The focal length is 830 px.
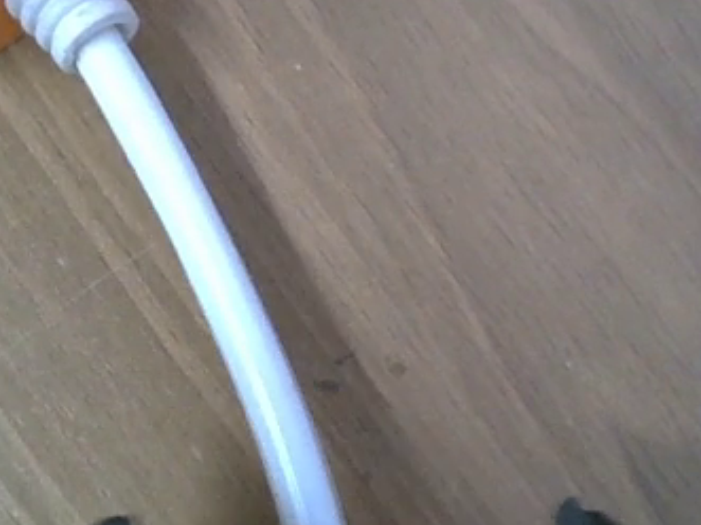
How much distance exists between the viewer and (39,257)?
0.114 meters

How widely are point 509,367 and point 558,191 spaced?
2.9cm

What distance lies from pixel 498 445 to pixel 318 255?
0.039 metres

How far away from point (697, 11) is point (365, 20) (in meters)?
0.057

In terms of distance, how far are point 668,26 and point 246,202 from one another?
7.6cm

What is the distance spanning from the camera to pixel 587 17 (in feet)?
0.442

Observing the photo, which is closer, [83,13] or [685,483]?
[83,13]

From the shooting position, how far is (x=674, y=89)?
136mm

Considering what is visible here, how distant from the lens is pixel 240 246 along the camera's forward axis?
11.9 centimetres

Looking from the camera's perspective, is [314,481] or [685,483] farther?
[685,483]

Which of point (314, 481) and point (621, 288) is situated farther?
point (621, 288)

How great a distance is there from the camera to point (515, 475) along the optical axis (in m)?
0.122

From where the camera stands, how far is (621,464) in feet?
0.409

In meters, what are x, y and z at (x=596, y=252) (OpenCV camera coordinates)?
(0.038, -0.001, 0.129)

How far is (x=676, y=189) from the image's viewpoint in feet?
0.437

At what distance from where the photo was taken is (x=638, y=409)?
127 mm

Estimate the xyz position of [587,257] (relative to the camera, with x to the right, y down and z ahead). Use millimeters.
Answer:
(37, -1, 129)

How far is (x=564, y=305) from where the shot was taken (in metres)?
0.127

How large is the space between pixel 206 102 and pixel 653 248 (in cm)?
7.3

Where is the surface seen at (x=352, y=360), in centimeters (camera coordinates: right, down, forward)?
(0.0, 1.4, 12.0)

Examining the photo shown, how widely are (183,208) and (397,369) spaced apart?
0.039m
